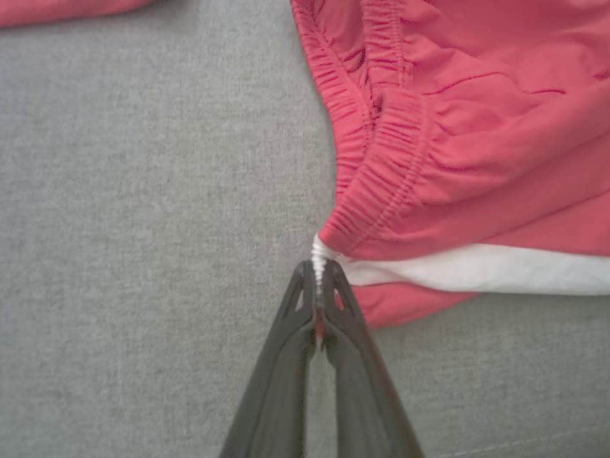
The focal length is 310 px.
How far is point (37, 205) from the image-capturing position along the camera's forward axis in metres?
0.124

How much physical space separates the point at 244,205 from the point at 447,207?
7.8 centimetres

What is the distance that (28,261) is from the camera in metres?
0.117

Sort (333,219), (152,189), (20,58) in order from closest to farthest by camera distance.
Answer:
(333,219), (152,189), (20,58)

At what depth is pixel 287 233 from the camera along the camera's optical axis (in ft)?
0.411

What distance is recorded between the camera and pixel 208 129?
13.9 cm

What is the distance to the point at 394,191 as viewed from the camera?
0.102 meters

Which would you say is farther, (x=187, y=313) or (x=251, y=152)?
(x=251, y=152)

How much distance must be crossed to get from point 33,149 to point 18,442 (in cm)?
11.2

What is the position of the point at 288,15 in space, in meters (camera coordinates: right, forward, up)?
(-0.009, 0.168, 0.114)

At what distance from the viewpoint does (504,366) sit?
0.385ft

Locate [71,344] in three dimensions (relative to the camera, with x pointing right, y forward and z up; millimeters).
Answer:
(-84, 110, -41)

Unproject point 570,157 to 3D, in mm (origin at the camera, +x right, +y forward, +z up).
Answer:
(104, 116, 28)

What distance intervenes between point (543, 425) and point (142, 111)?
214mm

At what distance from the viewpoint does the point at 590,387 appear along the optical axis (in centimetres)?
11.7

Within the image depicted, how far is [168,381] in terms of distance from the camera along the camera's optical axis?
0.358 feet

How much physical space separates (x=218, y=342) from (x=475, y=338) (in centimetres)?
10.0

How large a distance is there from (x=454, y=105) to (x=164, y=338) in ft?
0.469

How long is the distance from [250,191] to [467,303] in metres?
0.100

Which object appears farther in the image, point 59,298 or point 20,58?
point 20,58

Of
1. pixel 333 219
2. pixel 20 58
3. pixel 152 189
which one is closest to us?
pixel 333 219

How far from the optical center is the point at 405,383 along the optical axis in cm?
11.4
